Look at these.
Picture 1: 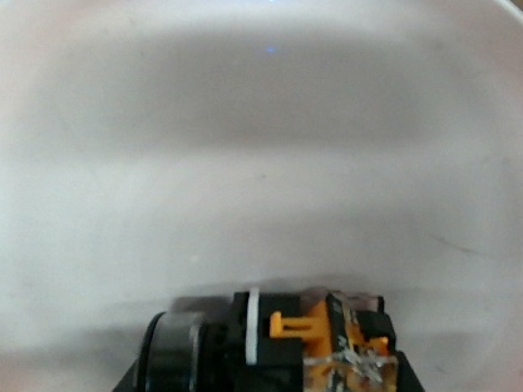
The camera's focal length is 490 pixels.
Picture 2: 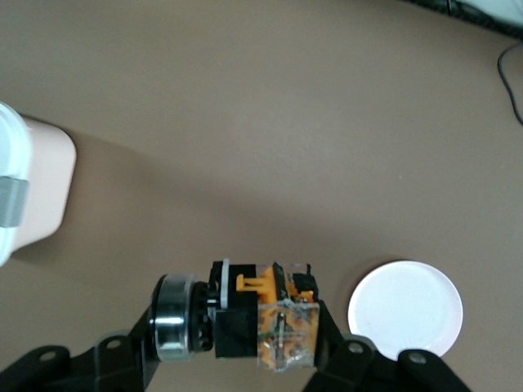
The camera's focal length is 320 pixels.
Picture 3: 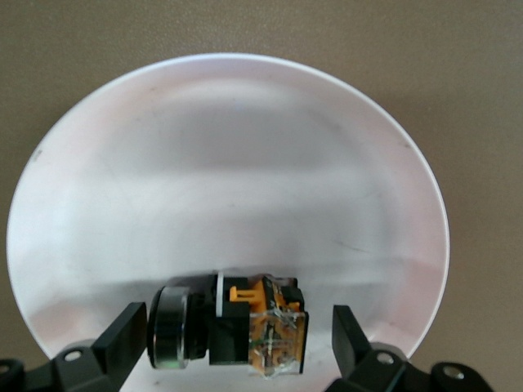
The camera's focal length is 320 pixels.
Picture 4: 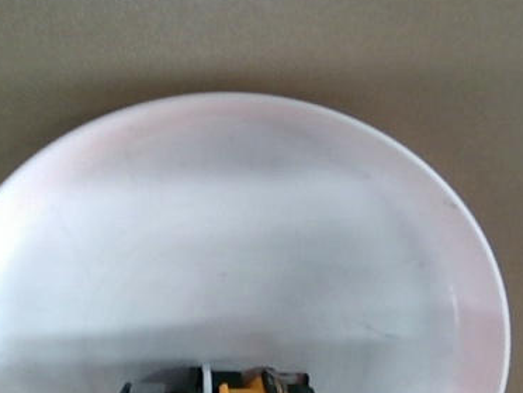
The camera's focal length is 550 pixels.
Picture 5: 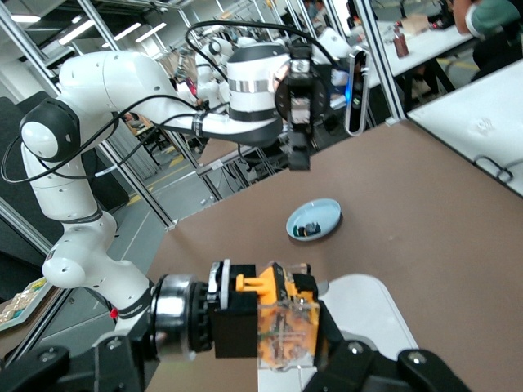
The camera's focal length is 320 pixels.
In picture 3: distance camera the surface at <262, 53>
12.5 centimetres.
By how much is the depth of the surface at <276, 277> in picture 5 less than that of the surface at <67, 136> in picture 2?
41.3 centimetres.
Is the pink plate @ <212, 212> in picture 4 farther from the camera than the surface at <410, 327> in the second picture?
No.
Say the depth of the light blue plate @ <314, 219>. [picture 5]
100.6 centimetres.
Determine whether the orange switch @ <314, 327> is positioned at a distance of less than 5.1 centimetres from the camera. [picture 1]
No.
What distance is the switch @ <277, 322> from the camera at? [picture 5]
12.0 centimetres.
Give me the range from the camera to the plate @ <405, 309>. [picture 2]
53.3 centimetres.
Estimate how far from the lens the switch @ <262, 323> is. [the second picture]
11.8 centimetres.
